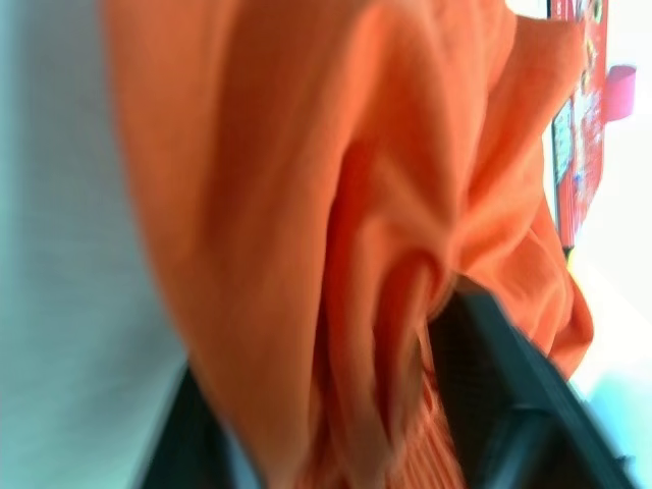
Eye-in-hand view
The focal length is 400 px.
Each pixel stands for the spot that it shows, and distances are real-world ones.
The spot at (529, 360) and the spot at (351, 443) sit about 0.03 m from each other.
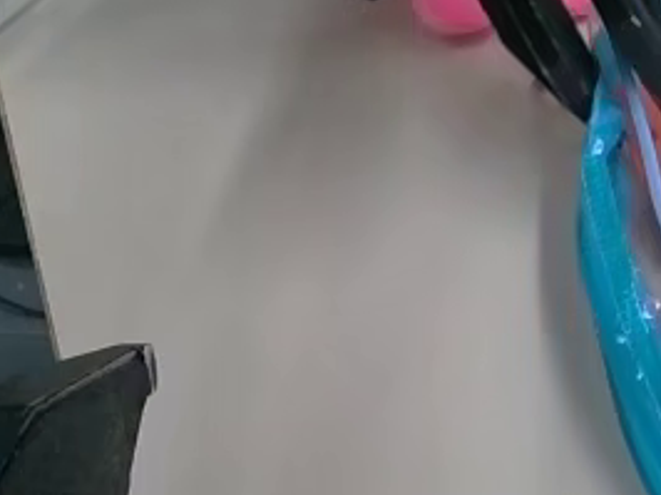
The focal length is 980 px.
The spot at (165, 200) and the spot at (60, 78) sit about 0.11 m from each other.
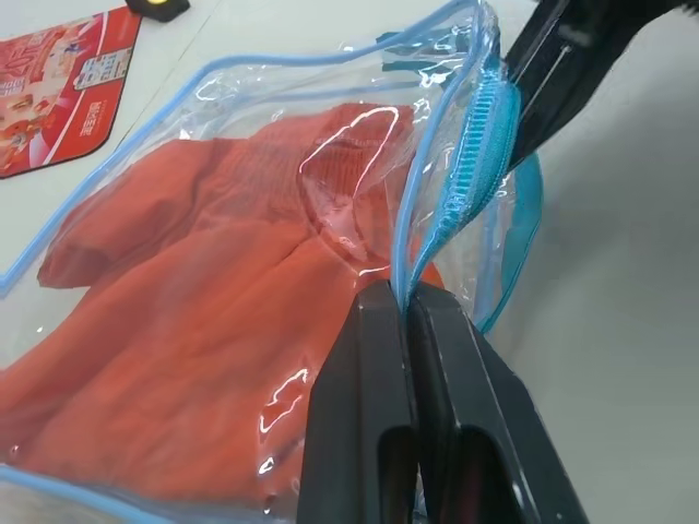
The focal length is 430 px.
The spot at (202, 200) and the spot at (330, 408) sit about 0.15 m from each other.
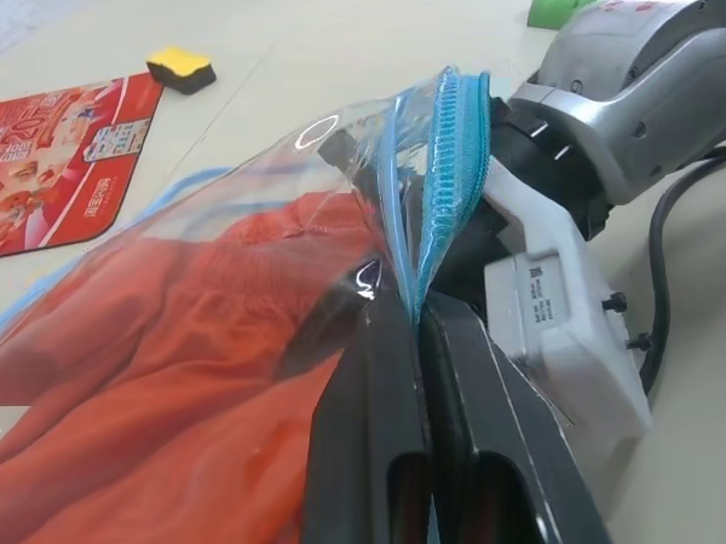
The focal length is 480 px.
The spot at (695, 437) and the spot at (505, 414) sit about 0.17 m from each other.
